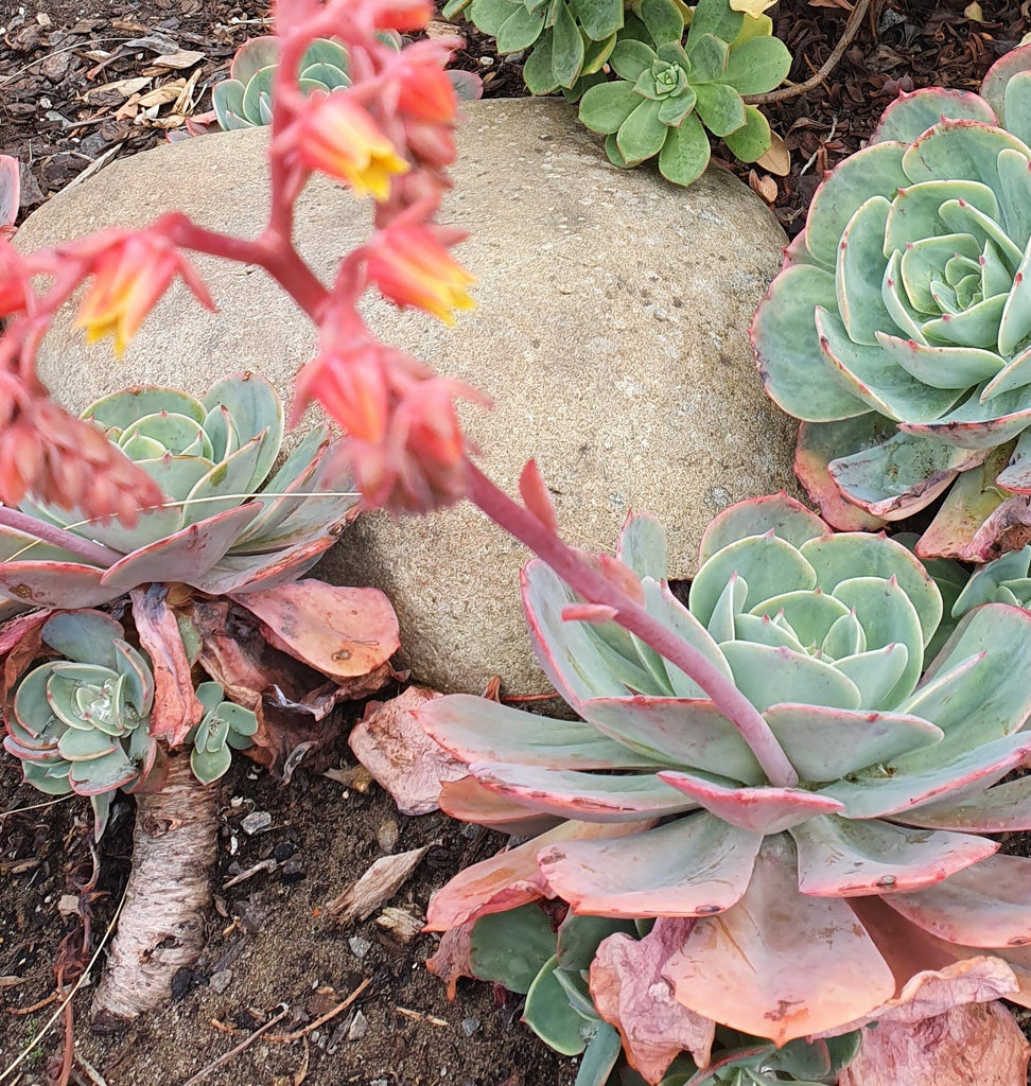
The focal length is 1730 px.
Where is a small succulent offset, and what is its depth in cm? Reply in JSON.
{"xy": [259, 80], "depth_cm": 88.6}
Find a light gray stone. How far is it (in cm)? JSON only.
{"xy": [534, 344], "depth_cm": 76.9}
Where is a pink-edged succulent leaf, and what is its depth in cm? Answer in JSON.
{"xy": [523, 737], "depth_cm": 64.5}
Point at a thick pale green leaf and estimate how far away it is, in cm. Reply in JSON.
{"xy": [653, 870], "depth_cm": 58.8}
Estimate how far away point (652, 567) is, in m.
0.647
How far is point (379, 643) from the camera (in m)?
0.710
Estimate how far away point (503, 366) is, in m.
0.765
